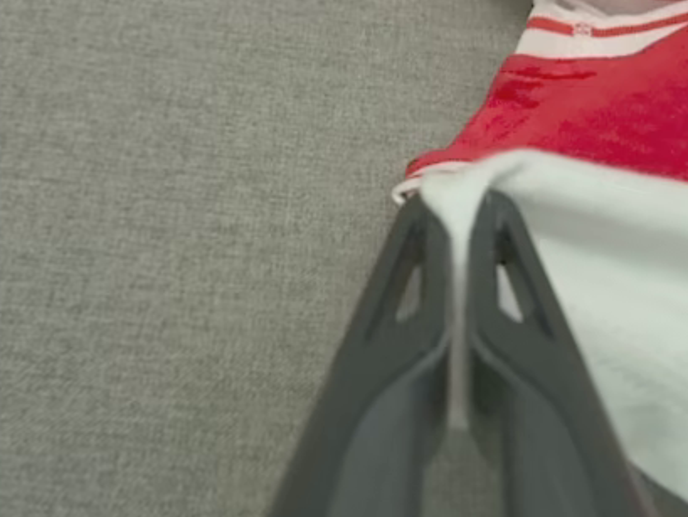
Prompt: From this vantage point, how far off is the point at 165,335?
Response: 181 mm

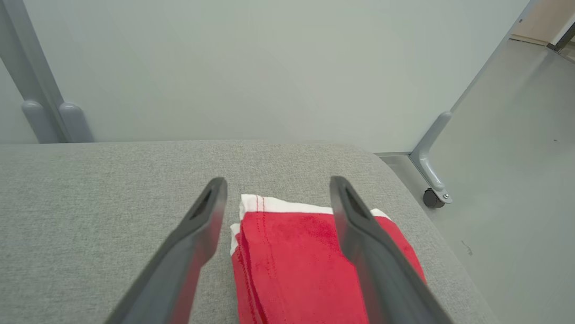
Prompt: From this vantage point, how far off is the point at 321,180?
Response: 304 mm

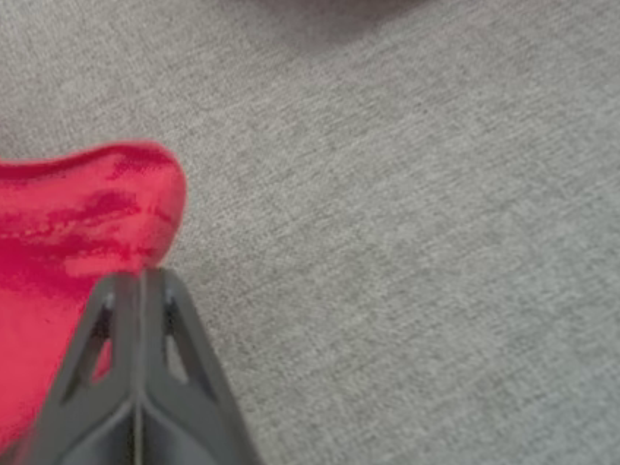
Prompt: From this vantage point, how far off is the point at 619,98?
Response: 168 mm

